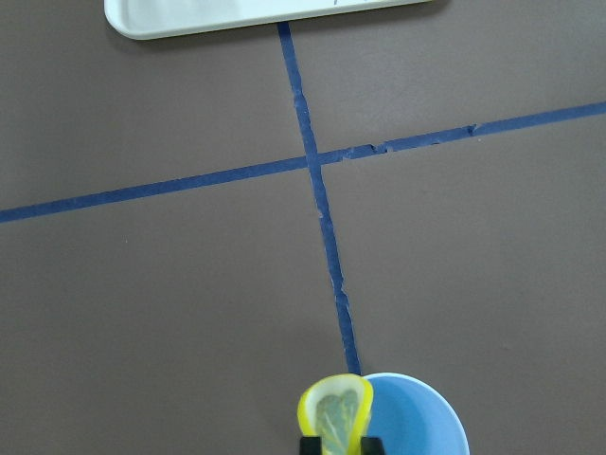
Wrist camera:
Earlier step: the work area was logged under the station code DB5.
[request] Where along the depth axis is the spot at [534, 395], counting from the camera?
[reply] 29.7cm
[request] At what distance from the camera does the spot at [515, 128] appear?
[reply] 34.7cm
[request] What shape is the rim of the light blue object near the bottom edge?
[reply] Round
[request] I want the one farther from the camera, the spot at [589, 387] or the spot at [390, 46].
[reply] the spot at [390, 46]
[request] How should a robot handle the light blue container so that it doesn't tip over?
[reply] Grip it gently and keep it upright
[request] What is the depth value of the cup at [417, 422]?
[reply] 28.2cm
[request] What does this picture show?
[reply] A grey surface divided by crossing blue lines, with a light blue cup and a yellow-edged object at the bottom and part of a white tray-like object at the top.
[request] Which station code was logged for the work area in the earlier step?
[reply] DB5
